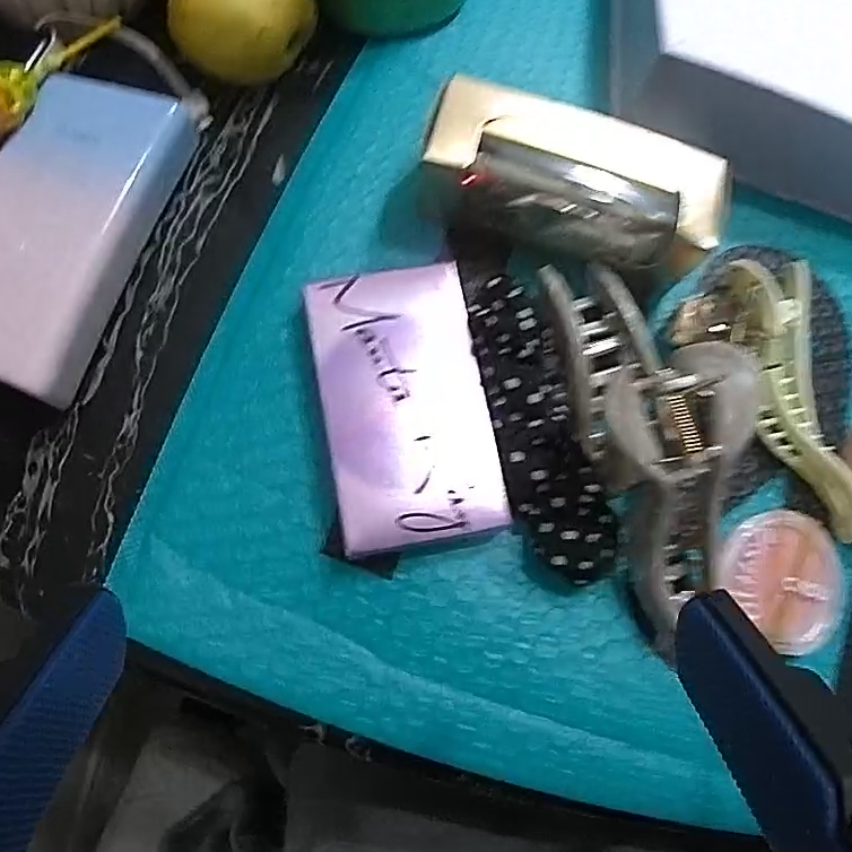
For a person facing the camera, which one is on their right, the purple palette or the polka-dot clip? the purple palette
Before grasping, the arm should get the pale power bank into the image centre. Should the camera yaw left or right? left
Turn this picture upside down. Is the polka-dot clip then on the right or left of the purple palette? left
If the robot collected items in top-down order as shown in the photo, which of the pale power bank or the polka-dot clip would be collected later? the polka-dot clip
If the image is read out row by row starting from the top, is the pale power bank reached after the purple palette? no
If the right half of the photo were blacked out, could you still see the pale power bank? yes
